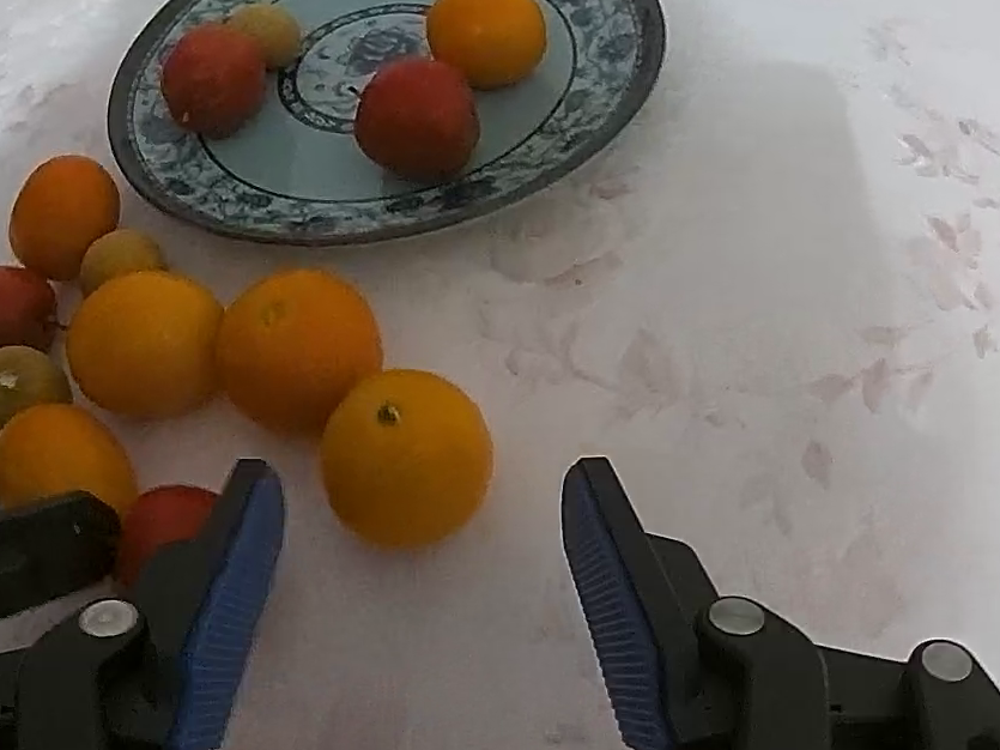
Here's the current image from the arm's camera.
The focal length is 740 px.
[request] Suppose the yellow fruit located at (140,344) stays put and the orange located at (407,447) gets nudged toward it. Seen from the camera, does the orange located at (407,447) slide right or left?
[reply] left
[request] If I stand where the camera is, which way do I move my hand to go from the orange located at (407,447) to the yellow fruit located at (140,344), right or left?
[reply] left
